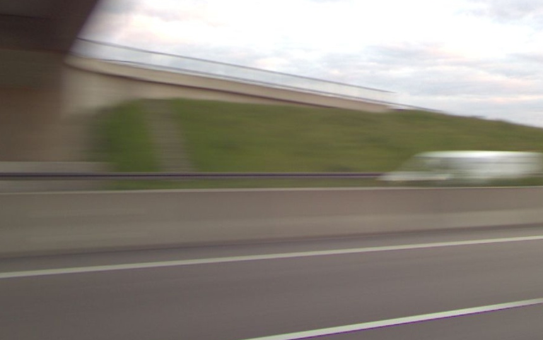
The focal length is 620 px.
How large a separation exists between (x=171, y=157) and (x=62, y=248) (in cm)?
2421

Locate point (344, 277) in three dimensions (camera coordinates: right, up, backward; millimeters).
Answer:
(878, -1235, -7420)

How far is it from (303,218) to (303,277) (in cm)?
300

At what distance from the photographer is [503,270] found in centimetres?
781

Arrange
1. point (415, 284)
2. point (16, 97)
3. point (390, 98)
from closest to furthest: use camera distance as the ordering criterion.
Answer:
point (415, 284)
point (16, 97)
point (390, 98)

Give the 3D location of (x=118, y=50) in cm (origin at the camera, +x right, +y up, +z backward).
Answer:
(-865, 664, -3732)

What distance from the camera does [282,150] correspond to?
36103 mm

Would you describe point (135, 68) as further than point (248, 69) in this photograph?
No

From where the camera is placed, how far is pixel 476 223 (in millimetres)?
11811

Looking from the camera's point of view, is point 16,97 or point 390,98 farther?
point 390,98

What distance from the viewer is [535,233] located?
36.7ft

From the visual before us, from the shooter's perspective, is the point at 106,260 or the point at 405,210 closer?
the point at 106,260

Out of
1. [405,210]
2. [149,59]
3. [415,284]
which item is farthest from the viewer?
[149,59]

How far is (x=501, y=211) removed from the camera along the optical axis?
12201 millimetres

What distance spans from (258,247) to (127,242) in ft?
6.30

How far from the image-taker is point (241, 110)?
3879cm

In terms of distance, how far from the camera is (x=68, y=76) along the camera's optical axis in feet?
103

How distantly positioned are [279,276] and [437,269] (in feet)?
6.72

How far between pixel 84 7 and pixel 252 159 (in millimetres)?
17953

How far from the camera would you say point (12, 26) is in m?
23.5

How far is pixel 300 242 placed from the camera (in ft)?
33.6

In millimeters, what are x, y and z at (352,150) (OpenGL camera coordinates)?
(5010, 1124, -37799)

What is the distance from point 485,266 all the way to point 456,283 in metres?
1.31
